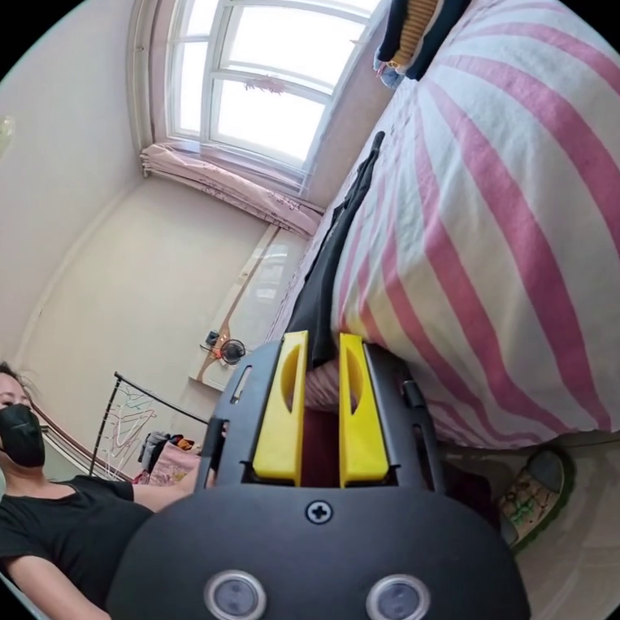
Prompt: Checking: how far is point x=343, y=258 from my camera right now (cm)? Tell me briefly.
Response: 25 cm from the camera.

Prompt: Camera distance of point x=240, y=227 (cm)? Answer in a sentence.
Response: It's about 280 cm away.

Prompt: At what distance from the camera does point x=297, y=170 appear (cm)? Tell me briefly.
Response: Estimated at 253 cm.

Prompt: Find which of point x=252, y=306 and point x=492, y=300 lies farther from the camera. Answer in a sentence.
Response: That's point x=252, y=306.

Prompt: Depth to point x=270, y=404, please. Use cm. Tell me briefly.
Response: Looks like 8 cm.

